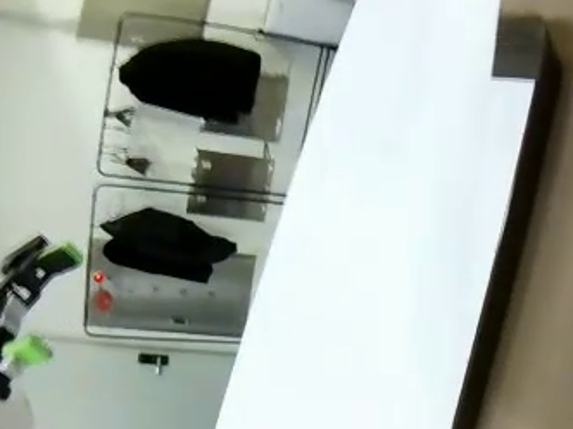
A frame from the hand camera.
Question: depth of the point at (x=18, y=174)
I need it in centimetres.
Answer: 385.8 centimetres

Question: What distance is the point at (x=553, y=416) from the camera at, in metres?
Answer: 0.356 metres

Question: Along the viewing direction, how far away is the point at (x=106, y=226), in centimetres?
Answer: 398.5 centimetres

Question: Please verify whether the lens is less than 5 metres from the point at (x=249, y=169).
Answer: yes

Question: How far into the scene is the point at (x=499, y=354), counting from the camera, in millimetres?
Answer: 430 millimetres

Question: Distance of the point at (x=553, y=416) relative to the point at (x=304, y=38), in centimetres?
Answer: 362.2 centimetres

